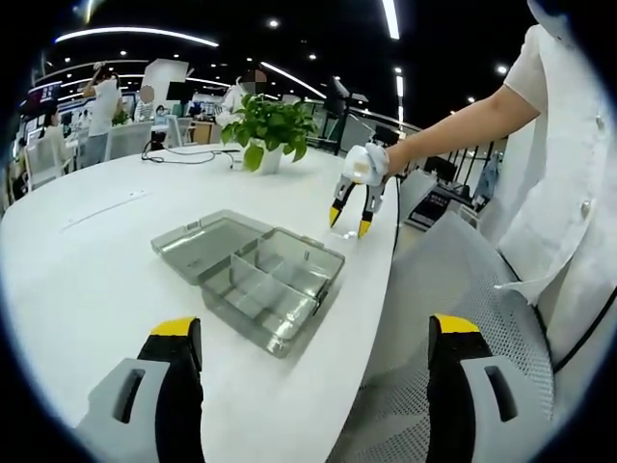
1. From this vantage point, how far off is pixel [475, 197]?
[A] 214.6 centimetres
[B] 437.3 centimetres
[A] 214.6 centimetres
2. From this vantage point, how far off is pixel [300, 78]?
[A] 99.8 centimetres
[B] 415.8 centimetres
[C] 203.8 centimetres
[B] 415.8 centimetres
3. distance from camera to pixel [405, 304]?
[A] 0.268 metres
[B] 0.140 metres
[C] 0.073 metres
[A] 0.268 metres
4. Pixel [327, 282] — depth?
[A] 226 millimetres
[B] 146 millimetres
[A] 226 millimetres
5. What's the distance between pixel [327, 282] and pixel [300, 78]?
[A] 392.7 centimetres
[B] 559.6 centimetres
[B] 559.6 centimetres
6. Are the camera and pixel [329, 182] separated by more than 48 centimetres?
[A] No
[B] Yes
[B] Yes
